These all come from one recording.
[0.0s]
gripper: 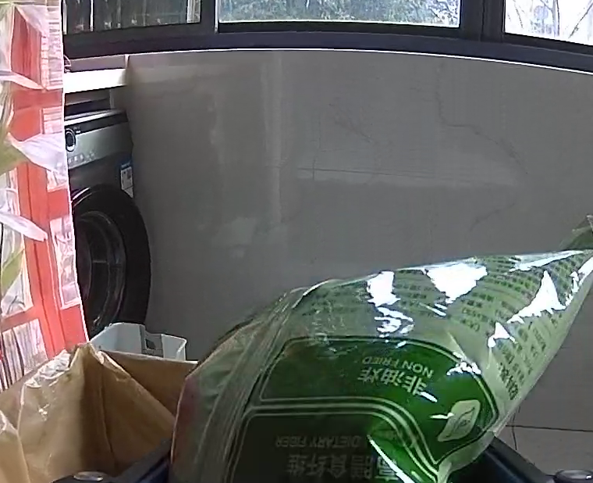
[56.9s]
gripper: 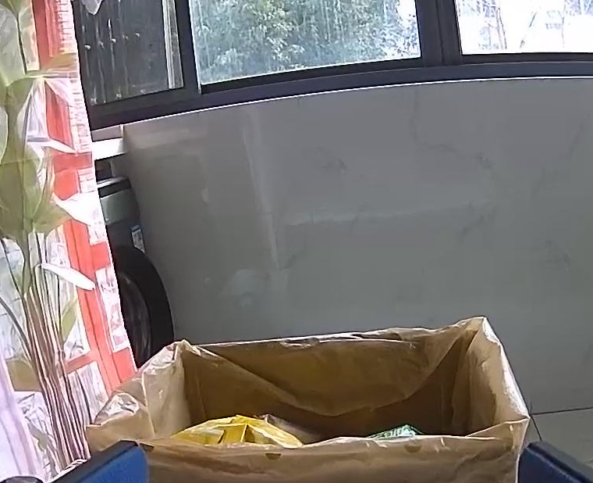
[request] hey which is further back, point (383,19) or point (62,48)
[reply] point (383,19)
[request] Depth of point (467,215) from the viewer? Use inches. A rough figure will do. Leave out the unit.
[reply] 60
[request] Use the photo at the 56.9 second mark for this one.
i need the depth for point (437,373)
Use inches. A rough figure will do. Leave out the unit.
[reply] 20
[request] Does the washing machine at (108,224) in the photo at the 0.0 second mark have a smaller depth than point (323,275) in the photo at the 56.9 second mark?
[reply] yes
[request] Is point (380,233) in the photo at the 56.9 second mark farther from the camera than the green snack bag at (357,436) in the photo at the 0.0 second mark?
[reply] yes
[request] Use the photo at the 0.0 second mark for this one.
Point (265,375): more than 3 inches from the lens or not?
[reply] yes
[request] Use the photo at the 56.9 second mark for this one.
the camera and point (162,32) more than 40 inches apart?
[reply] yes
